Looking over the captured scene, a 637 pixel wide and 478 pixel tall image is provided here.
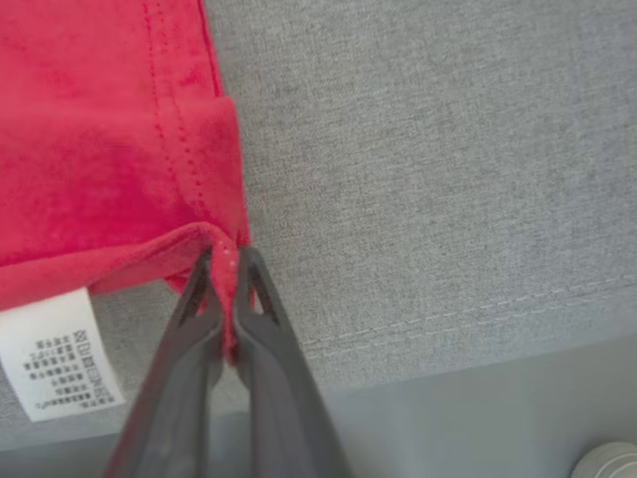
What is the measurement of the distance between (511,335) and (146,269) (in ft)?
0.42

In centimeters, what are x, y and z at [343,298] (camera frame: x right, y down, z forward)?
(0.8, 2.0, 14.5)

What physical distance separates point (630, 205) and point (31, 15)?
0.21m

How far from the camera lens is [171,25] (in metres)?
0.14

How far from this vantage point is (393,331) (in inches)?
5.89

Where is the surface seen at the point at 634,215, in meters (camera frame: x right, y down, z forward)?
(0.104, -0.008, 0.159)

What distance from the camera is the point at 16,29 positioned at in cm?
12.9

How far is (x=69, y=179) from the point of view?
0.437ft

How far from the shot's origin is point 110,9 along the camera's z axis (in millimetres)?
134

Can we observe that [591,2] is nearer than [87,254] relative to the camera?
No

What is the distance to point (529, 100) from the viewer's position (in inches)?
5.94

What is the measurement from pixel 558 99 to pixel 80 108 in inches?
6.16

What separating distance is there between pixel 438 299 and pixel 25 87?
0.16 meters

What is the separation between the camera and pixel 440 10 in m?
0.15

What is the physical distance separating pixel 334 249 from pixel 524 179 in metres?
0.07

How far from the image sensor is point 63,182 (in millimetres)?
133

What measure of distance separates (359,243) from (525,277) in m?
0.06

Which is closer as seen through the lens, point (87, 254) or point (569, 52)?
point (87, 254)

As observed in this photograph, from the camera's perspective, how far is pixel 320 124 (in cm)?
14.1

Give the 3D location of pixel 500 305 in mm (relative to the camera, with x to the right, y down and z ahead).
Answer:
(61, 23, 158)
